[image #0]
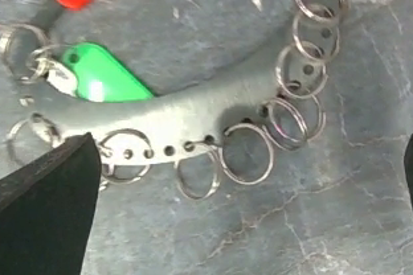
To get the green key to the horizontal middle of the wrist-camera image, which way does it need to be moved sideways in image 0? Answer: Right.
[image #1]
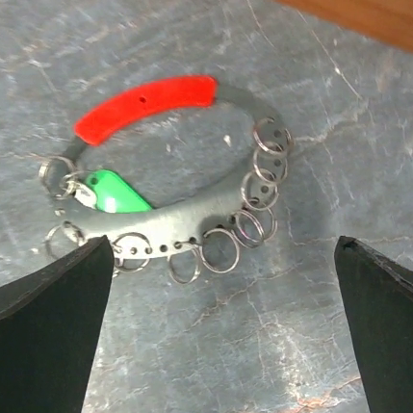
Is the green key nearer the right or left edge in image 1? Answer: Left.
